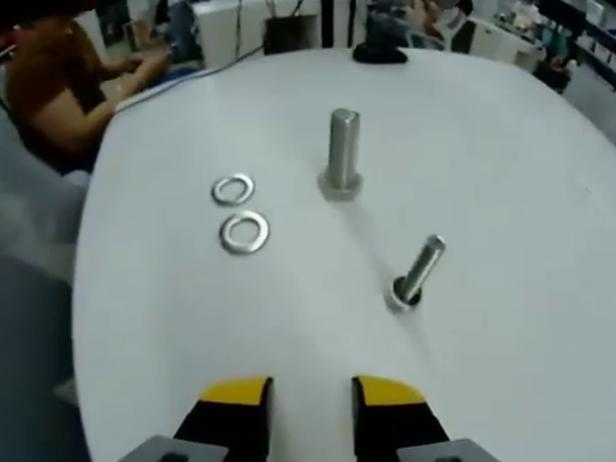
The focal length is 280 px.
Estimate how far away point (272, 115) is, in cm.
28.6
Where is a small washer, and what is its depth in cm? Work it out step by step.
Position in the image: (232, 246)
Opposite edges: (220, 232), (268, 232)
Apparent size = 268 − 220 = 48 px
Physical size ≈ 3.5 cm
Depth = focal length × physical size ÷ apparent size = 280 × 3.5 ÷ 48 = 20.4 cm
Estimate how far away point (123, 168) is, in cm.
25.1
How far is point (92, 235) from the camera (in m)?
0.201
